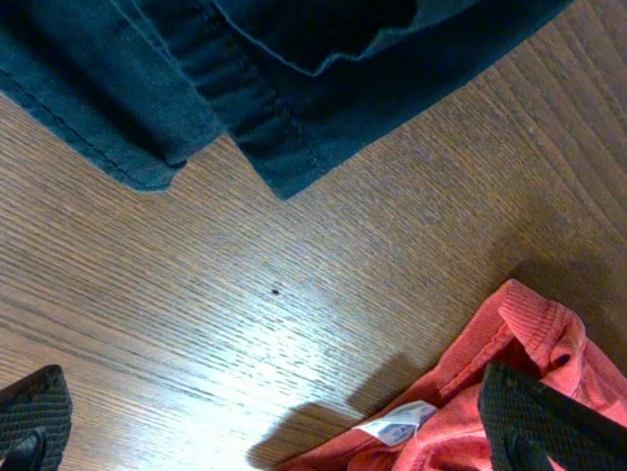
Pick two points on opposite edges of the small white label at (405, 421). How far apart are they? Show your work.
Physical span ≈ 3.2 cm
Opposite edges: (374, 436), (433, 408)
Span in the image = √((433 - 374)² + (436 - 408)²) = 65 px
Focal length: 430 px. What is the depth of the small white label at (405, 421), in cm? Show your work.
Distance = focal length · physical span / span in the image = 430 · 3.2 / 65 = 21.2 cm
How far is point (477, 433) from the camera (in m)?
0.188
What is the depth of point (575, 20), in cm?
12.7
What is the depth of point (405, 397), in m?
0.205
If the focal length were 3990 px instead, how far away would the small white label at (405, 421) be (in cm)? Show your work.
Distance = focal length · physical span / span in the image = 3990 · 3.2 / 65 = 196.4 cm
